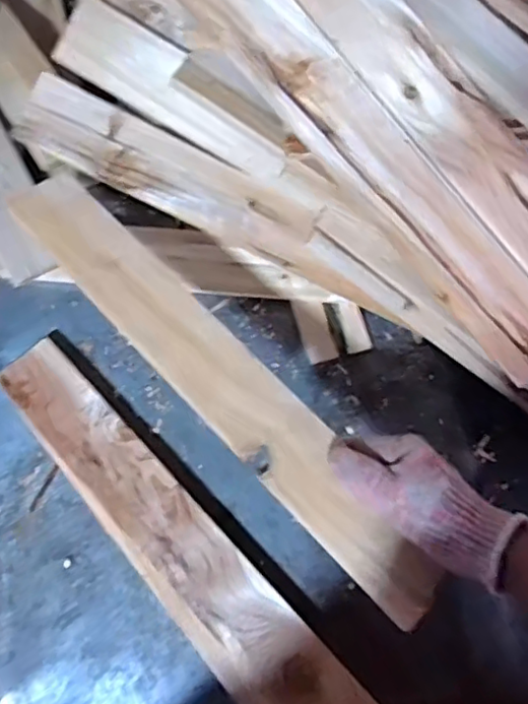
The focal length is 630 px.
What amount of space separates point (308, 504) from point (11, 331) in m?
0.398

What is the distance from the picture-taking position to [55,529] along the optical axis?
66.8cm

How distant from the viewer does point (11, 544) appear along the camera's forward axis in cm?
66.0

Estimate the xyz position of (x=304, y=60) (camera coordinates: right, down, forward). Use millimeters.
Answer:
(32, -231, 480)

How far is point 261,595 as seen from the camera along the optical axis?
24.72 inches

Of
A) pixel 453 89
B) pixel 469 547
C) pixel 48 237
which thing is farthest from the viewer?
pixel 48 237

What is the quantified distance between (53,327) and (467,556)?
477 mm

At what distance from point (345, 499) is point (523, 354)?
217mm

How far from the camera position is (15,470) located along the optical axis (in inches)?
26.65

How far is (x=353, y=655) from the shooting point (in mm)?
641

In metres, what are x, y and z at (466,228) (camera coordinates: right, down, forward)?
(0.173, -0.107, 0.535)

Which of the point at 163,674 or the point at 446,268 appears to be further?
the point at 163,674

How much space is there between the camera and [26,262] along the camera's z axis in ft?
2.154

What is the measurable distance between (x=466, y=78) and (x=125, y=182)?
1.051 feet

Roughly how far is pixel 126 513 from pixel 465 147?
1.521 feet

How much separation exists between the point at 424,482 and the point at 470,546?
0.049 meters

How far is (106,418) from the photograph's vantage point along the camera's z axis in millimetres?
659

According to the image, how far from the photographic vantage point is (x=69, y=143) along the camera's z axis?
58.0 cm

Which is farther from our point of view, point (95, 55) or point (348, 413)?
point (348, 413)

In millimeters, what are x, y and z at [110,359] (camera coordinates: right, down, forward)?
(-171, 6, 706)

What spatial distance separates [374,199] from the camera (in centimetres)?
51.7

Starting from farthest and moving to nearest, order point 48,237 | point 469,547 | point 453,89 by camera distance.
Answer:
point 48,237
point 453,89
point 469,547

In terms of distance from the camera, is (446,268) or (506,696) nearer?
(446,268)
